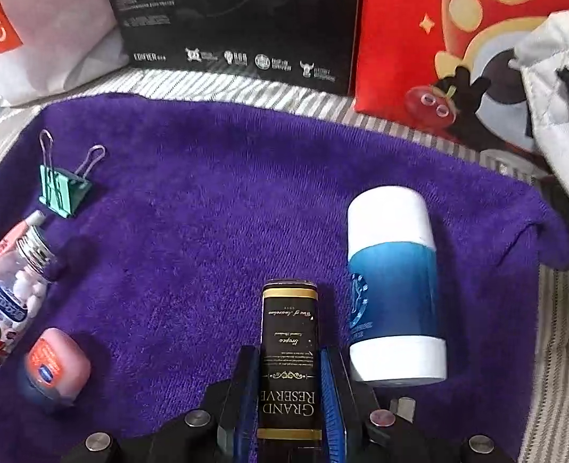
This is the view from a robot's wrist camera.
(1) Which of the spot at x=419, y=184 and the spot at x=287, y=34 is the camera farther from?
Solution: The spot at x=287, y=34.
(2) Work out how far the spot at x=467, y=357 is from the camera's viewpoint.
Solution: 4.7 in.
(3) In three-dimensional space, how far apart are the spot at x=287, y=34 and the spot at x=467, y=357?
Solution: 8.5 in.
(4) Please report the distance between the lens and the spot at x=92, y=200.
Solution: 7.1 in.
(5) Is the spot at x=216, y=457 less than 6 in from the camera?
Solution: Yep.
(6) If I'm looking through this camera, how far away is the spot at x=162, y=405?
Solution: 4.7 in.
